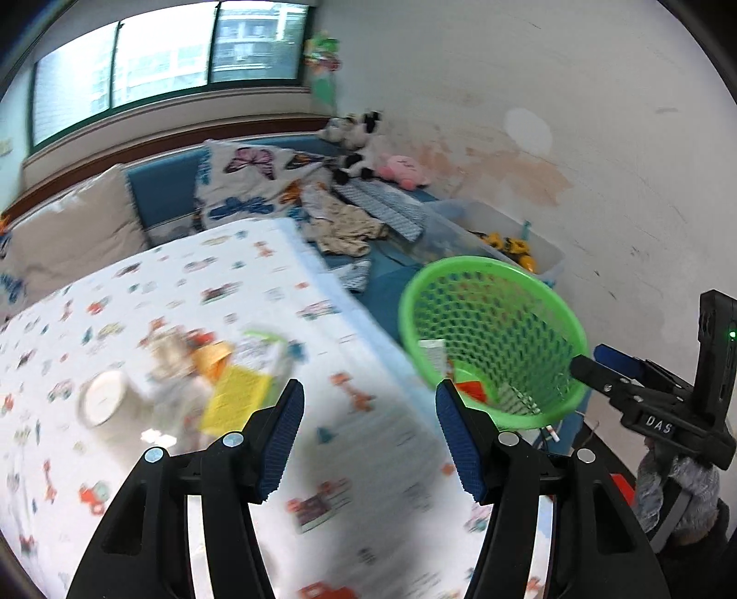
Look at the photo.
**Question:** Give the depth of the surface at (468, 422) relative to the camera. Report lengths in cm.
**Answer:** 8.7

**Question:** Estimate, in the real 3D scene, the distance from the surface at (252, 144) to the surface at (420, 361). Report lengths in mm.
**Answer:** 1094

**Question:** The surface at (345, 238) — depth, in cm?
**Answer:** 101.9

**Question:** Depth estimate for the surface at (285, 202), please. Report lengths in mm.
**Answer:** 1017

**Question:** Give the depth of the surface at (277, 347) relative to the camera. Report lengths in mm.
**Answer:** 227

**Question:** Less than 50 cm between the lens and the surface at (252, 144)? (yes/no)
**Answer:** No

